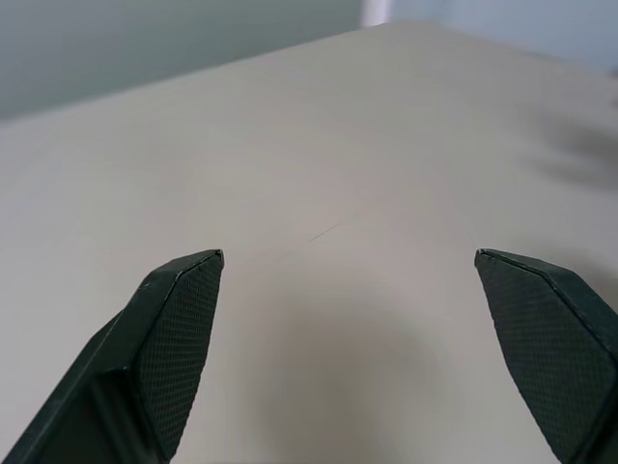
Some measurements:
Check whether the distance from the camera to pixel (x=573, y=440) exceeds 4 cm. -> Yes
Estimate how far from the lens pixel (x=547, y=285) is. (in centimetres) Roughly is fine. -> Roughly 7 cm
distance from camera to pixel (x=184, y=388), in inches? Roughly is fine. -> Roughly 3 in
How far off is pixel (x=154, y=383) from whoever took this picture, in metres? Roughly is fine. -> Roughly 0.06 m
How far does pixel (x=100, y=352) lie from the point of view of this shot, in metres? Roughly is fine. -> Roughly 0.06 m
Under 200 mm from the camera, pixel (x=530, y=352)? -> Yes
